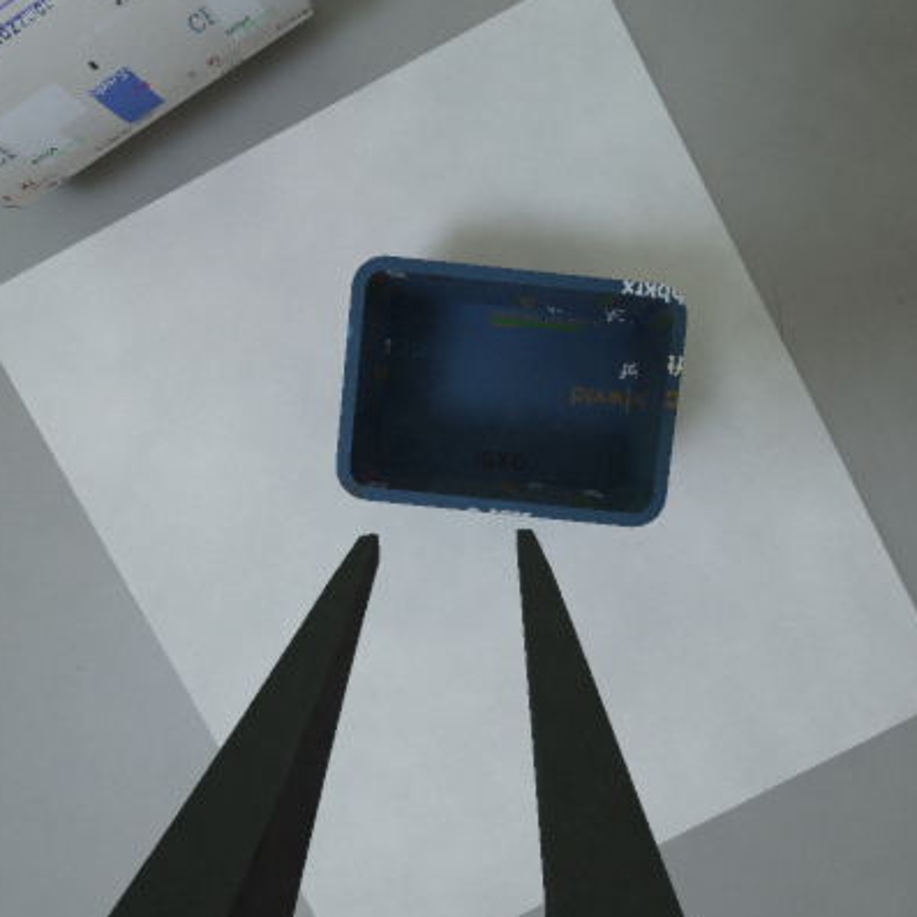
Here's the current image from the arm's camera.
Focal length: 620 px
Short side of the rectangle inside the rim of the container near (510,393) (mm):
55
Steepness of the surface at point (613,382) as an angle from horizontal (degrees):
0
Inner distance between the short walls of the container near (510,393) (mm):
78
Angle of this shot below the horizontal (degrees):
83
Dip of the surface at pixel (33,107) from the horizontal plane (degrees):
70
